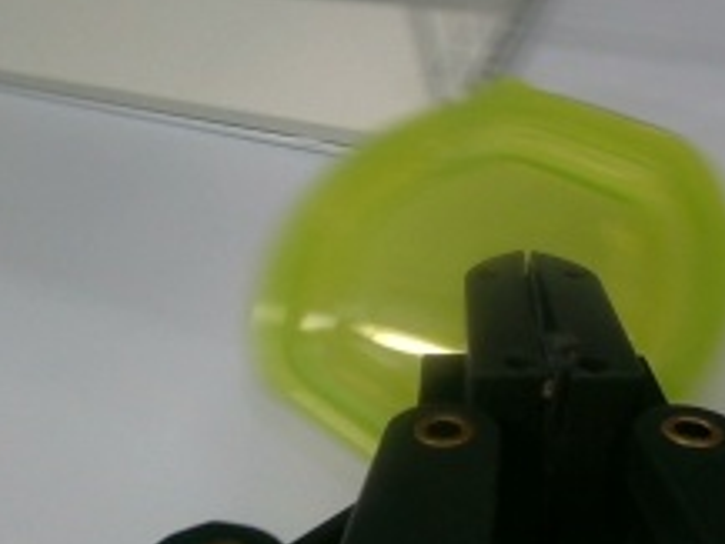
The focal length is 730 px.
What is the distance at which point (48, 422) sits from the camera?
241mm

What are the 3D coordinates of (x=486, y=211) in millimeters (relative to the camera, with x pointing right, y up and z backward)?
(30, 14, -173)

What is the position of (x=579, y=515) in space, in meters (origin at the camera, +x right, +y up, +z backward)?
(0.024, -0.027, -0.077)

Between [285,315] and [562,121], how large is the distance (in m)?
0.08

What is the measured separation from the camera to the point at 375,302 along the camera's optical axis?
0.539 feet

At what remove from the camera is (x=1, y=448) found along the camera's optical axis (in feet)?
0.79

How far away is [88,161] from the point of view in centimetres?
31.7

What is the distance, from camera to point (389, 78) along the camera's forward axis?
277 millimetres

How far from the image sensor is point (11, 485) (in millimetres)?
231

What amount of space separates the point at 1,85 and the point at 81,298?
14.9cm

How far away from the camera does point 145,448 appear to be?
22.5cm

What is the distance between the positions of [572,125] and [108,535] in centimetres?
16.9

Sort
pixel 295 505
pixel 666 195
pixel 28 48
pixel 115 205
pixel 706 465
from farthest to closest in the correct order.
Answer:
pixel 28 48 → pixel 115 205 → pixel 295 505 → pixel 666 195 → pixel 706 465

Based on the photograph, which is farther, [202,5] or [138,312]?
[202,5]

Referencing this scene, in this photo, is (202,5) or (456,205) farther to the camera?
(202,5)

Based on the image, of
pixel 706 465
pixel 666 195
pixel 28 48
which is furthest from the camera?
pixel 28 48

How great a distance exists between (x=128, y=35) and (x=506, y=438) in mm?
317

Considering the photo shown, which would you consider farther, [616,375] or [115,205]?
[115,205]

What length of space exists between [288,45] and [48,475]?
18.4 cm

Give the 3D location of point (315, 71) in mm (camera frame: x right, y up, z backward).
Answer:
(-17, 79, -292)

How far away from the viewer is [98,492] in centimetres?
22.1

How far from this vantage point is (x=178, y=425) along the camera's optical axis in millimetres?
227

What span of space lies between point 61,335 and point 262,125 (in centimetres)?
10.5
